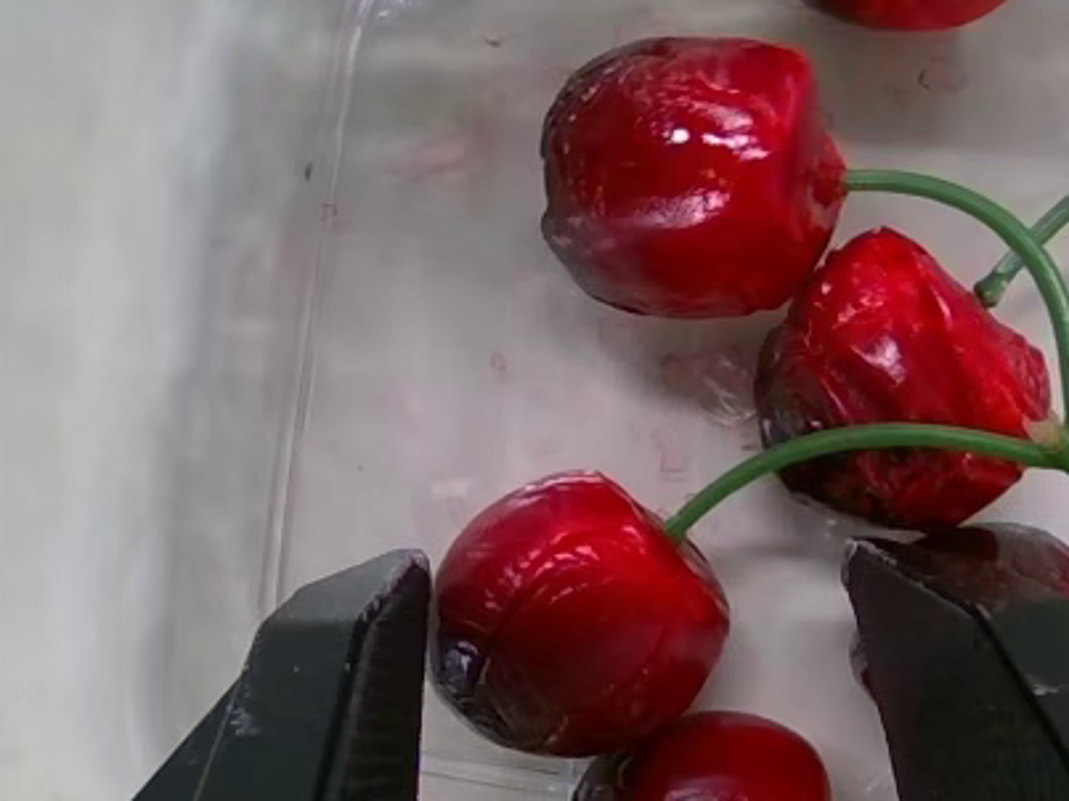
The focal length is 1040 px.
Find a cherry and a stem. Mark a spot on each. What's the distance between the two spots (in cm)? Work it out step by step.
Cherry: at (693, 168), depth ≈ 9.4 cm
Stem: at (863, 181), depth ≈ 11.0 cm
Offset in the image plane ≈ 2.1 cm
Depth offset = 11.0 − 9.4 = 1.6 cm
Straight-line distance = √(offset in the image plane² + depth offset²) = √(2.1² + 1.6²) = 2.6 cm
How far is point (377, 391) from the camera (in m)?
0.125
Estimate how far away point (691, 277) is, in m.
0.099
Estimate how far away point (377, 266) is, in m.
0.124
